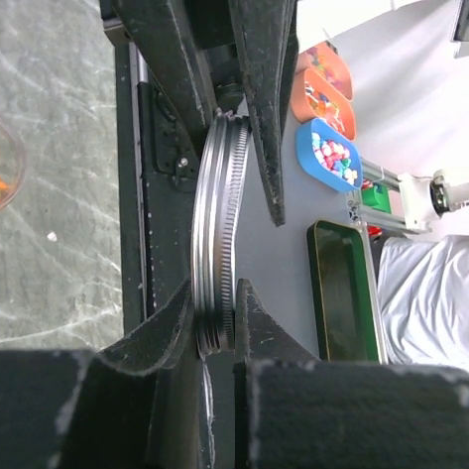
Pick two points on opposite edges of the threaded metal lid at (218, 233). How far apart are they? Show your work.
Real span ≈ 1.2 cm
Opposite edges: (193, 232), (235, 235)
Apparent span = sqrt((235 - 193)^2 + (235 - 232)^2) = 42 px
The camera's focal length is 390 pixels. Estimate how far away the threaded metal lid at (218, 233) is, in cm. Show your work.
Distance from the camera = focal length * real span / apparent span = 390 * 1.2 / 42 = 11.1 cm
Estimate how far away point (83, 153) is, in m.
0.411
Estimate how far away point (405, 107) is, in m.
1.403
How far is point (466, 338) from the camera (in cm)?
85.8
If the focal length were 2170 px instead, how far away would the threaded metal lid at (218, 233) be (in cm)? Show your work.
Distance from the camera = focal length * real span / apparent span = 2170 * 1.2 / 42 = 62.0 cm
